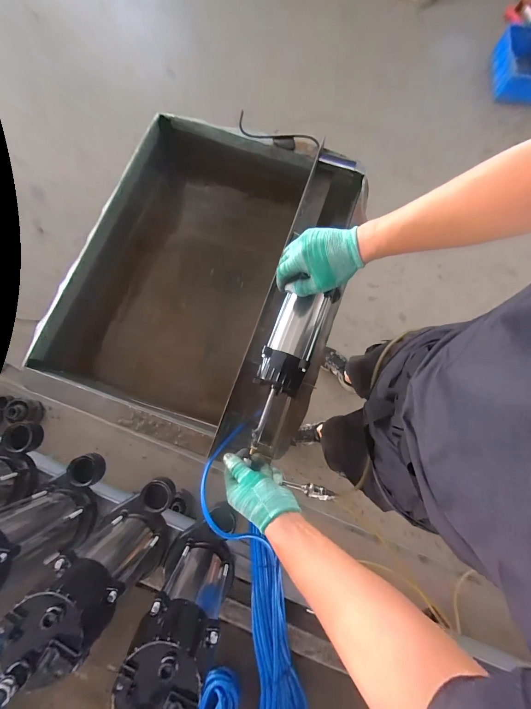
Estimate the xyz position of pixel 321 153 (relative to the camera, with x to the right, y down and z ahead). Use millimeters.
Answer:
(133, -472, 636)

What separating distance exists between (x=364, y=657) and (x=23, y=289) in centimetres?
169.9

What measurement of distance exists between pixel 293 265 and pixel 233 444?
351 millimetres

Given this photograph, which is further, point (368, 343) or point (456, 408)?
point (368, 343)

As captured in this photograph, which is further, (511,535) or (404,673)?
(404,673)

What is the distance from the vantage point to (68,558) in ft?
1.07

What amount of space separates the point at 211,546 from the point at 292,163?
86.5 centimetres

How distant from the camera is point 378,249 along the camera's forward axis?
0.38 meters

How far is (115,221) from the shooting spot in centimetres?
67.5

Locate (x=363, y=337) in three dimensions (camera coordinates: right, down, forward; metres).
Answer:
(0.518, -0.089, 1.420)

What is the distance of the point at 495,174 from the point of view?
0.31 meters

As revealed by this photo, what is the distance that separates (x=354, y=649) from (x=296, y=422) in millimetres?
328

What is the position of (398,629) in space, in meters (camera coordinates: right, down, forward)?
(0.134, 0.278, 0.273)

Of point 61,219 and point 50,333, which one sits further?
point 61,219

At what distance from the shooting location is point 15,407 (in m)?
1.16

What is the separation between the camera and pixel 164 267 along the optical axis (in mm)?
755

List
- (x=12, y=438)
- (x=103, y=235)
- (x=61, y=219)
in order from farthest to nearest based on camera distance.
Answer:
(x=61, y=219), (x=103, y=235), (x=12, y=438)

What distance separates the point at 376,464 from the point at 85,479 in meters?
0.52

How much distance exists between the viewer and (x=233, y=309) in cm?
80.1

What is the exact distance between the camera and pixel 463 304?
4.835 feet

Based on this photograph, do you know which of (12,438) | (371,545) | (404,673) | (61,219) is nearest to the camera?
(404,673)

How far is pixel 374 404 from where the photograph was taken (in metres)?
0.42

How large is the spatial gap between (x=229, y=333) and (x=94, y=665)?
716 millimetres
